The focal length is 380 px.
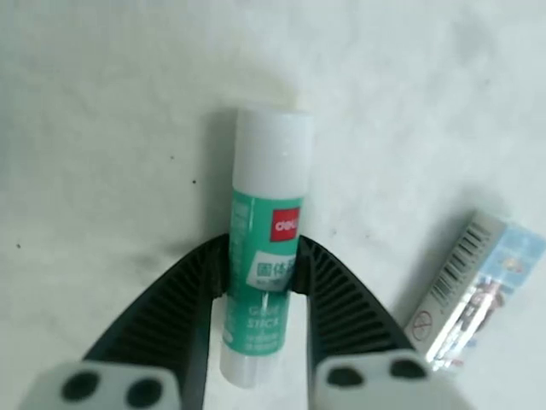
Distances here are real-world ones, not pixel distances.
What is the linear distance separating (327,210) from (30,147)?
89mm

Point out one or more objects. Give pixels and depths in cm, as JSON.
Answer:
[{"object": "glue stick", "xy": [264, 213], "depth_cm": 10.5}, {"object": "small box", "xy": [473, 290], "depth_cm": 11.5}]

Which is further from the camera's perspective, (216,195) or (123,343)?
(216,195)

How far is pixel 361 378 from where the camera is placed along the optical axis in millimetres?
76

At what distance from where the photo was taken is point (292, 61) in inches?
4.27

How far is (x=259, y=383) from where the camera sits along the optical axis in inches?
4.91

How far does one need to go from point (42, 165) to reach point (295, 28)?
8.2 centimetres

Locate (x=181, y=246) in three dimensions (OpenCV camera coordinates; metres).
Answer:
(-0.032, 0.013, 0.121)

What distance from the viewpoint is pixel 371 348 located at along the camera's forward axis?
0.285ft

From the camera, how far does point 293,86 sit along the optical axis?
0.362ft

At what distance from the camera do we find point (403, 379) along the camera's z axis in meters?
0.076

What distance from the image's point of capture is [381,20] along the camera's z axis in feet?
0.351

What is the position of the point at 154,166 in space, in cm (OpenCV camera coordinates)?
(-3.7, -1.1, 11.4)

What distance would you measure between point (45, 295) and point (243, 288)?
0.064 metres

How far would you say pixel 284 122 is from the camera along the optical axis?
98mm

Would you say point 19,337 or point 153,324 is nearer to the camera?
point 153,324

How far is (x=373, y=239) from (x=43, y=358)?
0.116 m
